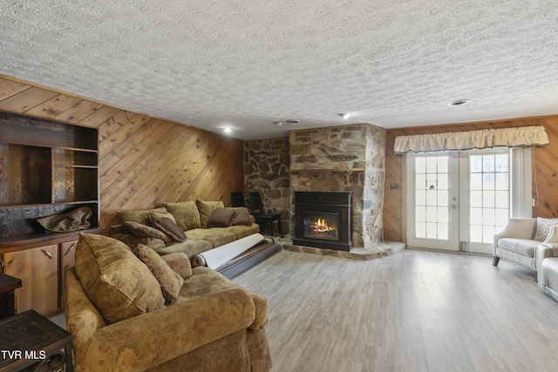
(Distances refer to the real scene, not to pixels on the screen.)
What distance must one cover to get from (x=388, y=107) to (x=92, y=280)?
3.78m

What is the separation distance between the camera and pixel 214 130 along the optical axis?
5.25 meters

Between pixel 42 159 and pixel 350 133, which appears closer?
pixel 42 159

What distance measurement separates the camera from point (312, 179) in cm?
508

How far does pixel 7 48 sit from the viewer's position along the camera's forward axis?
1.99 meters

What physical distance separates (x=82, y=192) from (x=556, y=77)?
17.8 feet

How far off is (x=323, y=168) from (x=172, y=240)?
2882 millimetres

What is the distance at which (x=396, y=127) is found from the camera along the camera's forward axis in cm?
507

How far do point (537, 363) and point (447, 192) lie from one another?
3.39 m

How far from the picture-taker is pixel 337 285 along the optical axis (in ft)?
11.1

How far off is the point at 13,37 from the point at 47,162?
4.71 ft

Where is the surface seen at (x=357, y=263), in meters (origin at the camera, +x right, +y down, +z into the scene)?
(1.29, 1.27, 4.27)

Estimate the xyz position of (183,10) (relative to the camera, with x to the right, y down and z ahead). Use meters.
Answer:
(-0.58, -1.06, 1.58)

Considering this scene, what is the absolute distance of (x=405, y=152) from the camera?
4.92 m

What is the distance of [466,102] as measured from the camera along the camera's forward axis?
3389mm

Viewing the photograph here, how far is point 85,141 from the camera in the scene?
3246 millimetres

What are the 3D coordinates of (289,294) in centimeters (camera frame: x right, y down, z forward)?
(13, 130, 309)

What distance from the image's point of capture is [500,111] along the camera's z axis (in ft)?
12.6

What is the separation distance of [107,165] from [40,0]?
241 cm

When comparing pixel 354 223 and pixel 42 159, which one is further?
pixel 354 223

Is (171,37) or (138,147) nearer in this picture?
(171,37)

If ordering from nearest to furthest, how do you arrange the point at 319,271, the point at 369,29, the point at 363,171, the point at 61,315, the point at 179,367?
the point at 179,367 < the point at 369,29 < the point at 61,315 < the point at 319,271 < the point at 363,171

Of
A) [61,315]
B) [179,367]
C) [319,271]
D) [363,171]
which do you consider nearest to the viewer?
[179,367]
